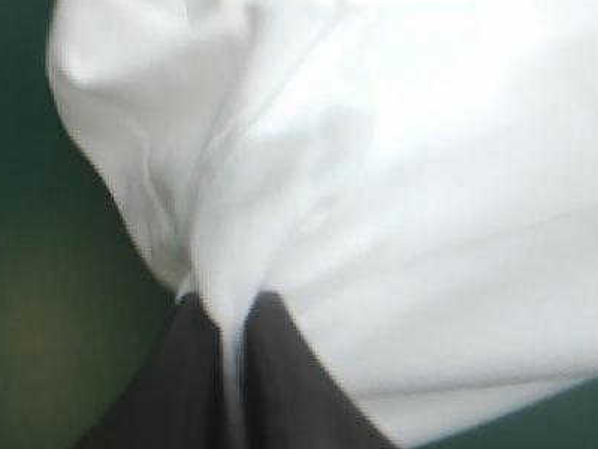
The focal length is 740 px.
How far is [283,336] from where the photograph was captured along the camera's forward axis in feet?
0.334

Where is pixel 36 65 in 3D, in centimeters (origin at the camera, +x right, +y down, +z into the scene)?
(-9.6, -5.8, 26.0)

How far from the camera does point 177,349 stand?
0.096 m

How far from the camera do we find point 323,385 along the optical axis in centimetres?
9.1

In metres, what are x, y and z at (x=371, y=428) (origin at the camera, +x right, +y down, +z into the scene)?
(0.007, 0.021, 0.082)

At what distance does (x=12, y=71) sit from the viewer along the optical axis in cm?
26.1

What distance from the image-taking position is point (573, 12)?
0.218 metres

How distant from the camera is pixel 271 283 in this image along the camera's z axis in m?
0.181

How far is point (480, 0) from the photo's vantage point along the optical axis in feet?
0.706

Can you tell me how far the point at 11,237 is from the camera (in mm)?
262

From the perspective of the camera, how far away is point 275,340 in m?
0.100
